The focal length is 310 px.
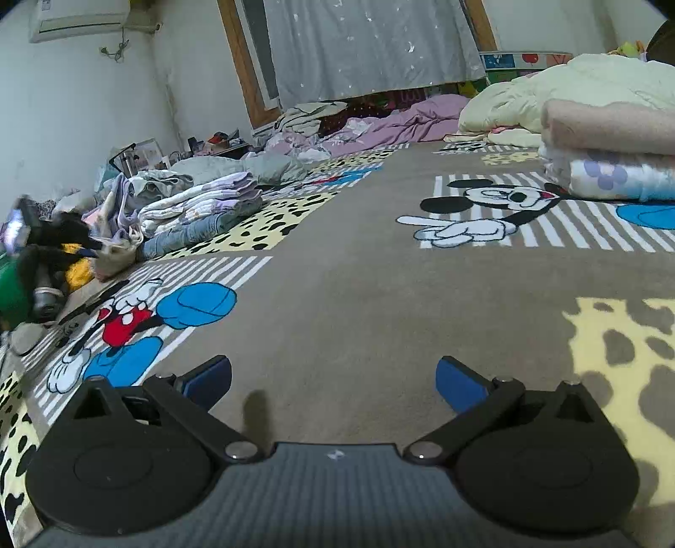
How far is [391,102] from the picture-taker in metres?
1.461

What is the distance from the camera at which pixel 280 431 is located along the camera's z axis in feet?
0.448

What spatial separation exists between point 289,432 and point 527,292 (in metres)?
0.164

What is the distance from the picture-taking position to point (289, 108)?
5.341 feet

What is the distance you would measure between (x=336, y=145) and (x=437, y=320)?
1.232m

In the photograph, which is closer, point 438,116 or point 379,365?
point 379,365

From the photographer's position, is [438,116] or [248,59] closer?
[438,116]

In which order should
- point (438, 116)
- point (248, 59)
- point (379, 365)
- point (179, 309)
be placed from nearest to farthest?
point (379, 365) → point (179, 309) → point (438, 116) → point (248, 59)

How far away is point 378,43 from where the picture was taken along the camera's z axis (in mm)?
1260

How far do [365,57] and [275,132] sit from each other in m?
0.645

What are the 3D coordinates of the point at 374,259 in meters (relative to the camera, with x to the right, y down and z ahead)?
(0.036, -0.023, 0.275)

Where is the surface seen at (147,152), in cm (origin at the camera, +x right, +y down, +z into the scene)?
(-129.3, -91.6, 175.9)

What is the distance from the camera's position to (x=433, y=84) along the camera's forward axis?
1.278 metres

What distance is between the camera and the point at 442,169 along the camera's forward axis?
54.2cm

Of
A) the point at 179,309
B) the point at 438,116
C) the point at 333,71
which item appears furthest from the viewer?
the point at 333,71

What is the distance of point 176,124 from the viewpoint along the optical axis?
2.034 m

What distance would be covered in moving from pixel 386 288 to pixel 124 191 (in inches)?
24.91

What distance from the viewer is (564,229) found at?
23.0cm

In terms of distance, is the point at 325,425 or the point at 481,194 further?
the point at 481,194

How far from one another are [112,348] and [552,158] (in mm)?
564

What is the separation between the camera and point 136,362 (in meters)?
0.218

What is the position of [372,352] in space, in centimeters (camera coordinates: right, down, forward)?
(2.2, 3.7, 17.0)

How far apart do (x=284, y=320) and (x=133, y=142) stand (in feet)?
7.395
